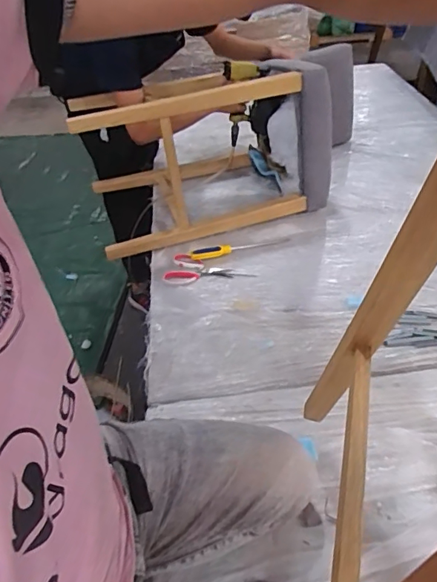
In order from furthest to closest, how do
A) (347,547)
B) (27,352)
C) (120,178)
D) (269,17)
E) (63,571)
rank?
1. (269,17)
2. (120,178)
3. (347,547)
4. (63,571)
5. (27,352)

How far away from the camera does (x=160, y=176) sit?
1641 mm

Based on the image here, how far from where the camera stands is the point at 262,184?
1571 mm

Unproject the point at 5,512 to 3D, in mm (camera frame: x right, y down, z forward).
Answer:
(-105, 109, 238)

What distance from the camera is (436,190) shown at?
475mm

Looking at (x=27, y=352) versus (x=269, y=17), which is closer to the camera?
(x=27, y=352)

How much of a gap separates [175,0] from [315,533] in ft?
2.47

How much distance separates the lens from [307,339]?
104.9 cm

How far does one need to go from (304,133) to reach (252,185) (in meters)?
0.31

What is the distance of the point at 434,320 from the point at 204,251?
0.60 meters

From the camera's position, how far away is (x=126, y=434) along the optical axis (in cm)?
64.1

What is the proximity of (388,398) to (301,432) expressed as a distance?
188 millimetres

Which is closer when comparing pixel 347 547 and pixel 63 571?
pixel 63 571

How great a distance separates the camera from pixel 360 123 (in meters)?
1.89

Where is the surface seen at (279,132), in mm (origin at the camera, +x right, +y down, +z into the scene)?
(173, -445, 1342)

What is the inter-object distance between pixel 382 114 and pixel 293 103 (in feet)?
2.75

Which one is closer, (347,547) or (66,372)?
(66,372)

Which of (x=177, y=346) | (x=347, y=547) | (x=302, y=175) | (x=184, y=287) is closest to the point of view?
(x=347, y=547)

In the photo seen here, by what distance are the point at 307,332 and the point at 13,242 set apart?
2.836 feet

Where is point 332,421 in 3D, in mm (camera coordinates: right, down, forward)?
(213, 243, 892)

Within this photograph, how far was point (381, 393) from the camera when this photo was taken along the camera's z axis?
0.93m

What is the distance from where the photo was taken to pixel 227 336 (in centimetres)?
107.4

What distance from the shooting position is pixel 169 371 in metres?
1.03
